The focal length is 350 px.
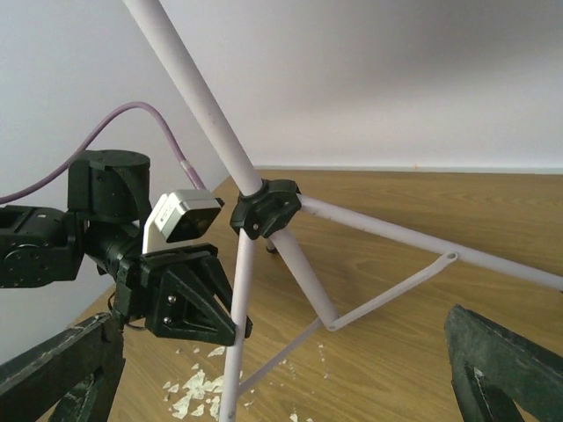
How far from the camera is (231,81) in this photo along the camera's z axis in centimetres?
79.8

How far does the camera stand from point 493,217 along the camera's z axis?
45.6 centimetres

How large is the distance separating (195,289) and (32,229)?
16.2cm

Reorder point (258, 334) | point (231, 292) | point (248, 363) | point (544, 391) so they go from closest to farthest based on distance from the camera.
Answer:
point (544, 391), point (231, 292), point (248, 363), point (258, 334)

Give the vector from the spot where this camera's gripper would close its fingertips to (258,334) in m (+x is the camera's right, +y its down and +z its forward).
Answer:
(-0.035, 0.138, 0.384)

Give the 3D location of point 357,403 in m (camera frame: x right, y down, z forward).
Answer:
(0.076, 0.196, 0.349)

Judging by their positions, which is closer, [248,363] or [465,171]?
[248,363]

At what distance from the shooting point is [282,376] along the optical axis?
411 mm

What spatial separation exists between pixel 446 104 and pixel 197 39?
55.4 centimetres

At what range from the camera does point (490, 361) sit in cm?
7.5

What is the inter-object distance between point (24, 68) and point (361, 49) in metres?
0.650

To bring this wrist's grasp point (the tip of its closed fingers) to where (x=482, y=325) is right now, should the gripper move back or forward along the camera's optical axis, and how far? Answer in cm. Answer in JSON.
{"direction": "back", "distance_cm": 1.7}

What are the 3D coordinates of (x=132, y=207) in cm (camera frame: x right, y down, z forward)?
(-14.5, -0.4, 33.0)

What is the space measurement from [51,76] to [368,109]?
0.646 metres

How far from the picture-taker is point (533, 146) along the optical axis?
1.618 ft

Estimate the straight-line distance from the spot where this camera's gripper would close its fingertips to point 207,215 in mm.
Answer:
209

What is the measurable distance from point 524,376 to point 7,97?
870 mm

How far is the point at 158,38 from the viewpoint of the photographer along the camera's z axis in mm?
212

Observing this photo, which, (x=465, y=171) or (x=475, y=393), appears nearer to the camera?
(x=475, y=393)

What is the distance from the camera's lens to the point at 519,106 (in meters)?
0.470

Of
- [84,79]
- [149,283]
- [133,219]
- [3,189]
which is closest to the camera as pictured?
[149,283]

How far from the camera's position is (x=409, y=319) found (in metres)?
0.397

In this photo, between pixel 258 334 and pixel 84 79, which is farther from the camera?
pixel 84 79

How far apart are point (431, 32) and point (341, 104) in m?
0.205

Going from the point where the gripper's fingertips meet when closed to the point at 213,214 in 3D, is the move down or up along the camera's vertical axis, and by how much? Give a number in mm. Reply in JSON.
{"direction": "up", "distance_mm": 31}

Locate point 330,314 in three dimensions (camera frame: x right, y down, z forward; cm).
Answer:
(4.8, 10.3, 34.7)

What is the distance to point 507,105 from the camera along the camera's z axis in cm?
47.8
